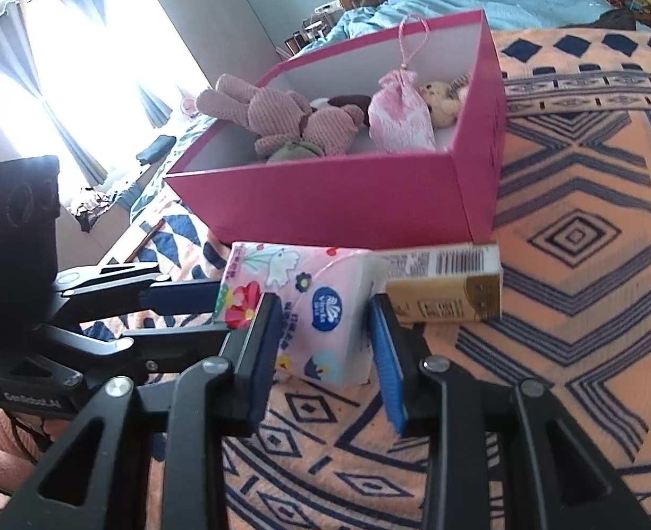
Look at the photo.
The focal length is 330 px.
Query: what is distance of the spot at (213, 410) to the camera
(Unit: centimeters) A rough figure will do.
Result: 7 centimeters.
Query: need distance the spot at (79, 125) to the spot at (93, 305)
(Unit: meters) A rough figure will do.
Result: It's about 2.55 meters.
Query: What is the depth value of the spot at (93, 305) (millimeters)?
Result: I'd say 150 millimeters.
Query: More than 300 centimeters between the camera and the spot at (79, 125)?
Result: nope
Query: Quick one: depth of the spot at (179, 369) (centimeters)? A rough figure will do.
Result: Looks like 11 centimeters.
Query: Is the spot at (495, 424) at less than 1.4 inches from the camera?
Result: nope
